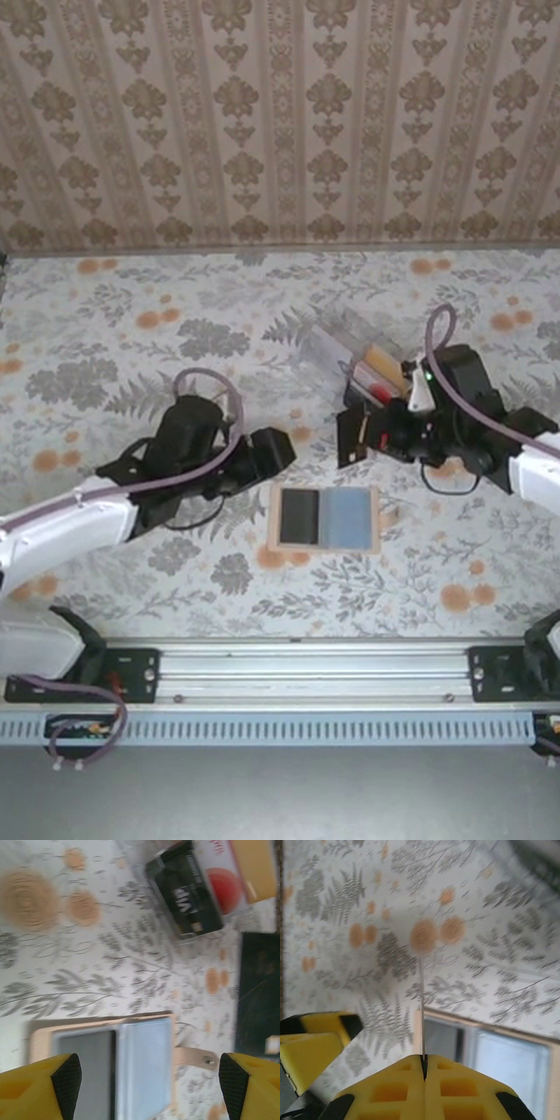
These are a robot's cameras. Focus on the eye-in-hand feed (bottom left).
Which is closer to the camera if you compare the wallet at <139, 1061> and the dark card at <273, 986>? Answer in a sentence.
In the comparison between the wallet at <139, 1061> and the dark card at <273, 986>, the closer to the camera is the dark card.
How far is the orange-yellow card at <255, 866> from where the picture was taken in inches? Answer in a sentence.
The range from the camera to the orange-yellow card at <255, 866> is 8.3 inches.
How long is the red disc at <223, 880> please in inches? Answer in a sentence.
The estimate for the length of the red disc at <223, 880> is 1.7 inches.
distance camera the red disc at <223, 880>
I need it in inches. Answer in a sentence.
The camera is separated from the red disc at <223, 880> by 8.7 inches.
